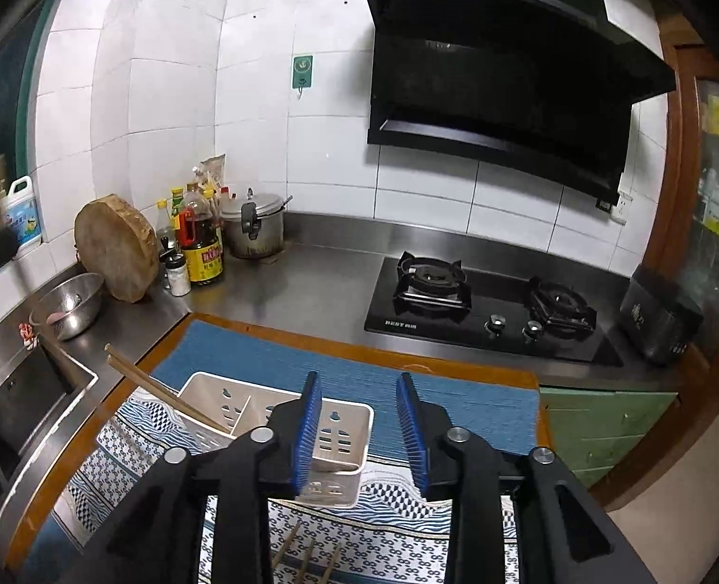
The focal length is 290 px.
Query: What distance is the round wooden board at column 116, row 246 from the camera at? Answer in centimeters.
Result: 55.8 centimeters or so.
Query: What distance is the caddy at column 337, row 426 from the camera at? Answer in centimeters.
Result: 27.6 centimeters or so.
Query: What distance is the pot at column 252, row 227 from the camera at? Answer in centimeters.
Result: 75.2 centimeters or so.
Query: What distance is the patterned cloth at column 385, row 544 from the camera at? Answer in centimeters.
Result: 23.6 centimeters or so.
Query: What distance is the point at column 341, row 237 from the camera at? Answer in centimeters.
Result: 103.6 centimeters or so.
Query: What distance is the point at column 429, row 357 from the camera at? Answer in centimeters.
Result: 55.1 centimeters or so.
